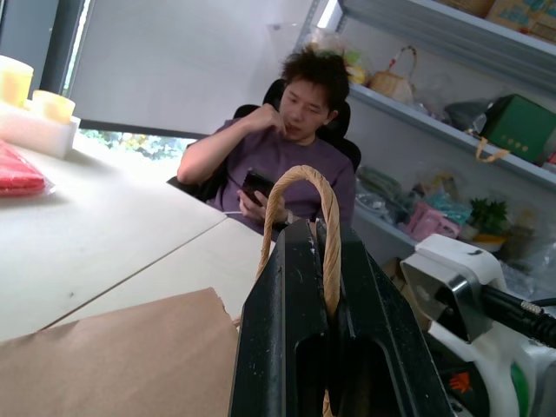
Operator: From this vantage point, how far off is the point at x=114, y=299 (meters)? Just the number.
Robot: 0.344
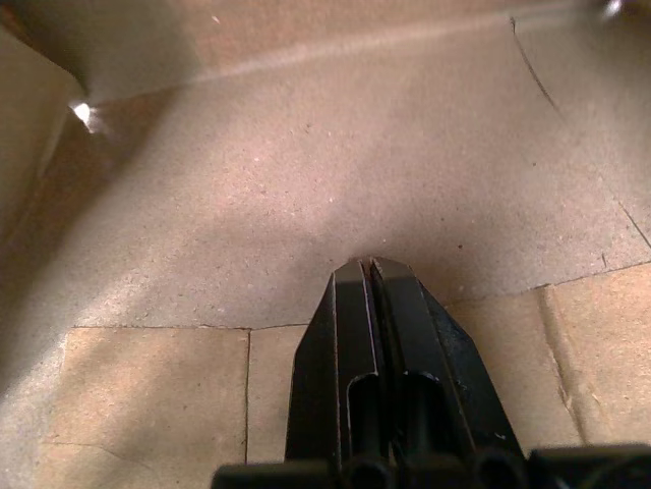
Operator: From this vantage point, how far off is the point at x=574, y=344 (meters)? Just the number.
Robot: 0.091
